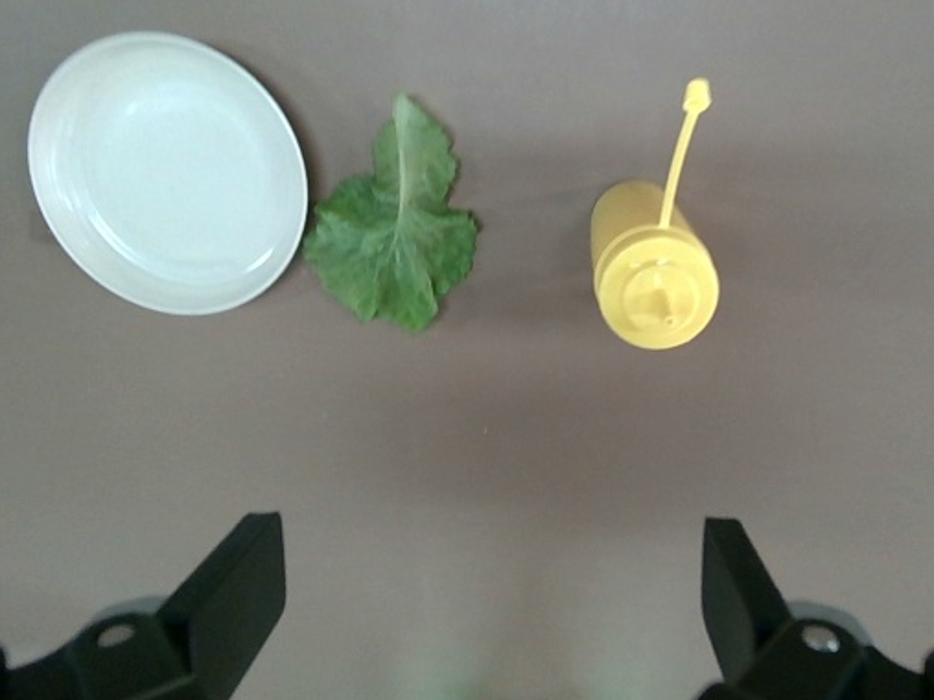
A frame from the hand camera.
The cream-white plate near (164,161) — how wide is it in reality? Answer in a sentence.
The width of the cream-white plate near (164,161) is 0.202 meters.

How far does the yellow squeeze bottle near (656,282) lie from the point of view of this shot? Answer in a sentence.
The yellow squeeze bottle near (656,282) sits 0.360 meters from the camera.

